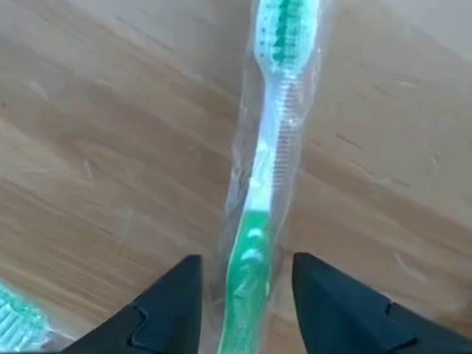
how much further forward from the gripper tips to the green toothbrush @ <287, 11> approximately 10 mm
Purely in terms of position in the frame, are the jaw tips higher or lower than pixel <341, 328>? higher
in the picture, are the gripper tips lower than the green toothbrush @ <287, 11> yes
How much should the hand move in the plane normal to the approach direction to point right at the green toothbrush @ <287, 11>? 7 mm right, 66 mm up
